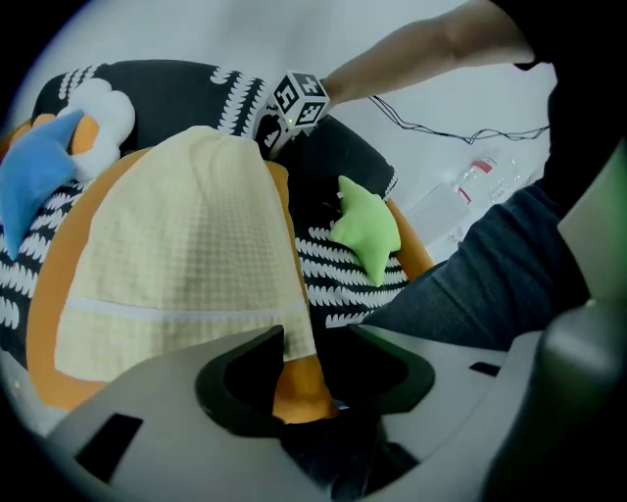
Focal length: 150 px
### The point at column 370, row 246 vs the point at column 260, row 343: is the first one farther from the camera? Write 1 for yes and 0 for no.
1

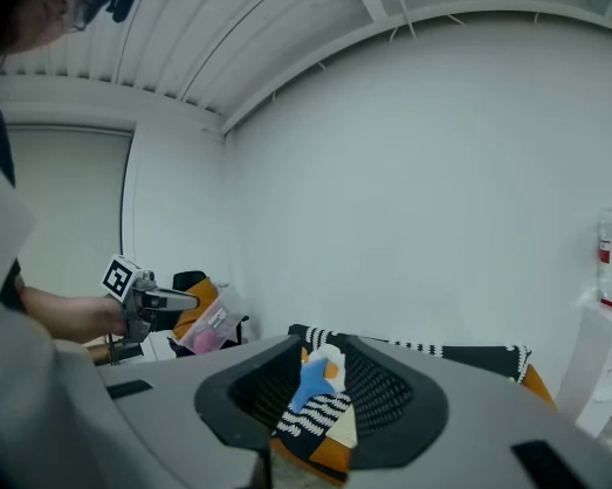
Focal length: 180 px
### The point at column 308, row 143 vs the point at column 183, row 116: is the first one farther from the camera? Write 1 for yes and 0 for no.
0

